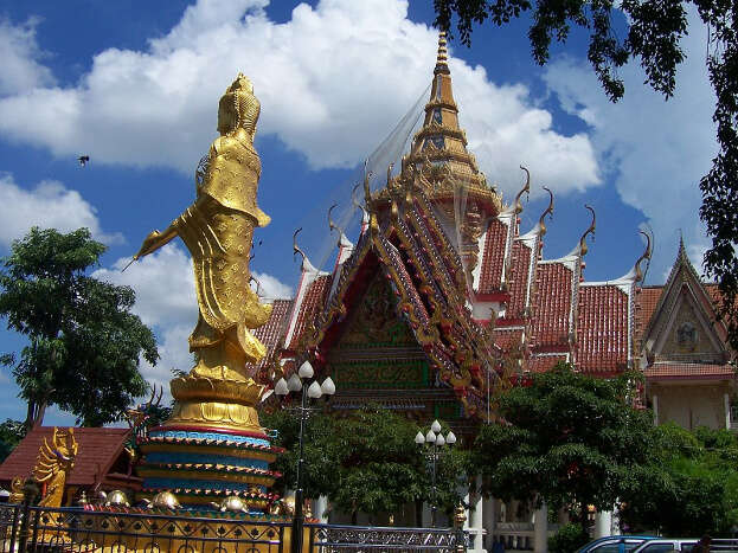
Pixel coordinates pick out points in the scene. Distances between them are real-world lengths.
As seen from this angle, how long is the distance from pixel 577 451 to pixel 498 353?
4598mm

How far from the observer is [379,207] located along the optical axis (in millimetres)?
27905

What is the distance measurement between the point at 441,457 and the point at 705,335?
38.6 ft

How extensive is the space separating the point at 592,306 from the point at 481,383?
261 inches

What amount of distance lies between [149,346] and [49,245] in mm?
4943

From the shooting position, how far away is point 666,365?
2732cm

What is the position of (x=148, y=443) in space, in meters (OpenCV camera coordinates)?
(-3.38, 2.57, 14.66)

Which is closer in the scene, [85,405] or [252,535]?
[252,535]

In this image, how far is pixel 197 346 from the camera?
1557 centimetres

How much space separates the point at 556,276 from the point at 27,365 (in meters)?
17.6

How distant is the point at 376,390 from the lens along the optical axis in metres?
22.9

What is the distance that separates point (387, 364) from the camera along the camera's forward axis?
23060 millimetres

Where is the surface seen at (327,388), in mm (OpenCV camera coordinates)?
(-633, 1718, 14552)

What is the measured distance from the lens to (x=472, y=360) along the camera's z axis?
68.7 ft

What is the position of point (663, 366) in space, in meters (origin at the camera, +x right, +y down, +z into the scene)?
(8.46, 2.58, 27.27)

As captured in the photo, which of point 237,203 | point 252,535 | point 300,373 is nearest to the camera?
point 252,535

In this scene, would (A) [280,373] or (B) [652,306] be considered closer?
(A) [280,373]

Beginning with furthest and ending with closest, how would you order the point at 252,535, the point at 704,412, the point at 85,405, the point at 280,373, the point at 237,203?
the point at 85,405
the point at 704,412
the point at 280,373
the point at 237,203
the point at 252,535

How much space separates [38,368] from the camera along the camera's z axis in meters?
31.7

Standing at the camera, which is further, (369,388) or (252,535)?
(369,388)

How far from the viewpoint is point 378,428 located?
20.1 m

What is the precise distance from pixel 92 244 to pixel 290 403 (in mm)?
14412

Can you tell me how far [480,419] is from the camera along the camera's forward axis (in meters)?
20.8
